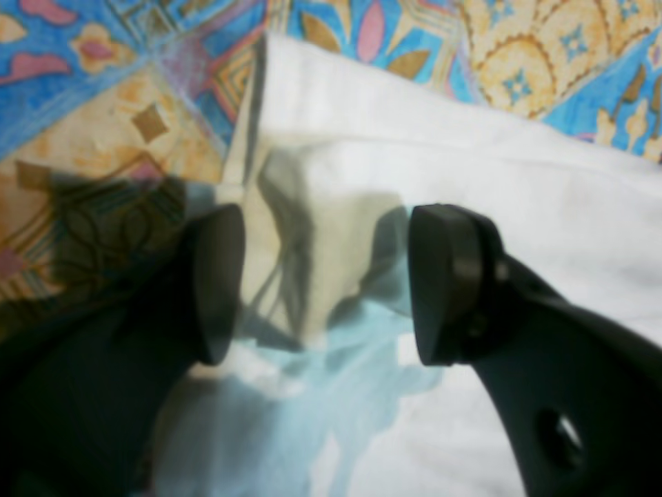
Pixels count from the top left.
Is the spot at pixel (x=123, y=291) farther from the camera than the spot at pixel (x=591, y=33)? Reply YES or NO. NO
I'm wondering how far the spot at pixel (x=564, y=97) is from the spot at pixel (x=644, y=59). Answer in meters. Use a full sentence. In the real scene, the spot at pixel (x=644, y=59) and the spot at pixel (x=564, y=97) are separated by 0.043 m, point to point.
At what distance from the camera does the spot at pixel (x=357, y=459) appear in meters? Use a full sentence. The camera sees the spot at pixel (x=357, y=459) at a depth of 0.130 m.
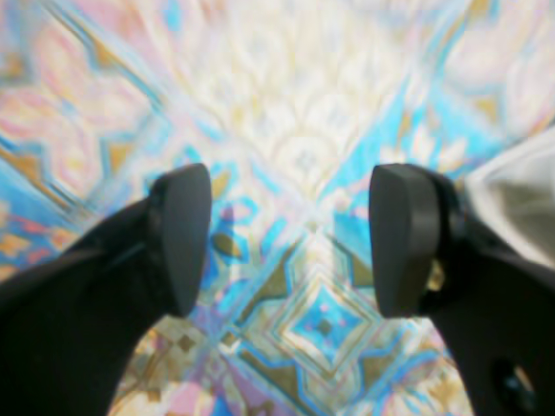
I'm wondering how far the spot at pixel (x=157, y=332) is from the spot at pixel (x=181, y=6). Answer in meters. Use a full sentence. In the real scene, the spot at pixel (x=181, y=6) and the spot at pixel (x=157, y=332) are separated by 0.172 m, point to point.
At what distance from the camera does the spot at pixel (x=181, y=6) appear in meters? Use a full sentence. The camera sees the spot at pixel (x=181, y=6) at a depth of 0.189 m.
